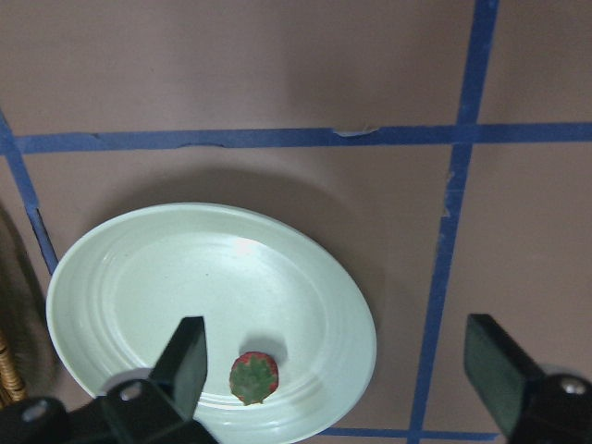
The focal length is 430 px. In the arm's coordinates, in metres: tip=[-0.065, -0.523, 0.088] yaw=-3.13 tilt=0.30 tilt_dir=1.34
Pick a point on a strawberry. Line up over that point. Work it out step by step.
Strawberry: at (253, 374)
Where the gripper would land: (338, 213)
Offset right in the picture ~ -0.050 m
Offset up in the picture ~ -0.100 m
Picture right, in the arm's axes = (cos(yaw), sin(yaw)) = (cos(-3.13), sin(-3.13)) = (-1.000, -0.012)
Picture up, in the arm's axes = (-sin(yaw), cos(yaw)) = (0.012, -1.000)
Move = offset right * picture right + offset up * picture up = -0.050 * (-1.000, -0.012) + (-0.100) * (0.012, -1.000) = (0.049, 0.101) m
Goal = tip + move = (-0.065, -0.523) + (0.049, 0.101) = (-0.016, -0.422) m
Length of the move = sqrt(0.049**2 + 0.101**2) = 0.112 m
Lined up before the move (within 0.02 m)? 0.112 >= 0.02, so no
